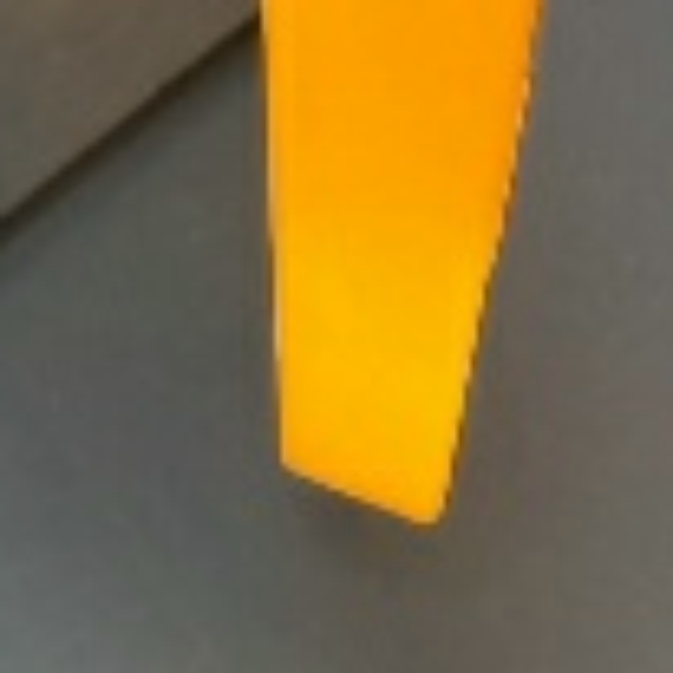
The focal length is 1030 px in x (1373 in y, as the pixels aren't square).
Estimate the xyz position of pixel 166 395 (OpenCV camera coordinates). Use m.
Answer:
(-0.038, 0.009, 0.229)

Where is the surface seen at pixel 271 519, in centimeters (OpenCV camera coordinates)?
(-1.4, 2.8, 21.8)

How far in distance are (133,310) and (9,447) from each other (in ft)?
0.12

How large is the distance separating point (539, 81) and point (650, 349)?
0.07 m

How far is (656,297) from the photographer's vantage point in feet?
0.79

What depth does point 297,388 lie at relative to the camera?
17.6 centimetres

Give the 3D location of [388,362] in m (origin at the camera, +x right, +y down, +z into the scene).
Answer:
(0.008, 0.003, 0.163)

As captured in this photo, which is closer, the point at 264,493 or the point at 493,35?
the point at 493,35

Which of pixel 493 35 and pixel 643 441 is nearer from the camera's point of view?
pixel 493 35

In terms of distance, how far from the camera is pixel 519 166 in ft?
0.84

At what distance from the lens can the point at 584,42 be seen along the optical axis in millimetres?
274

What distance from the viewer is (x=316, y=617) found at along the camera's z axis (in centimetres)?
21.0

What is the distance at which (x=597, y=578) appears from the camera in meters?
0.21

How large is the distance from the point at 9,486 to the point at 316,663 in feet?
0.23

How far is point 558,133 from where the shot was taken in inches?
10.30

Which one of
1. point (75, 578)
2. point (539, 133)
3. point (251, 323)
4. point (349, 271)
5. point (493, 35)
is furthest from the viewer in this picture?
point (539, 133)

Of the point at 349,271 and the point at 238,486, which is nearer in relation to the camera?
the point at 349,271

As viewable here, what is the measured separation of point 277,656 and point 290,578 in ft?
0.04

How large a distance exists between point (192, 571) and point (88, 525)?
0.077 ft

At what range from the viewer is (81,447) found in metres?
0.22

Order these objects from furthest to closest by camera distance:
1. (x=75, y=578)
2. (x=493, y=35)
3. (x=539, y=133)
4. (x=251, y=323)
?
(x=539, y=133), (x=251, y=323), (x=75, y=578), (x=493, y=35)

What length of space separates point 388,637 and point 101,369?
0.256 ft

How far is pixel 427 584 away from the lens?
0.21 meters
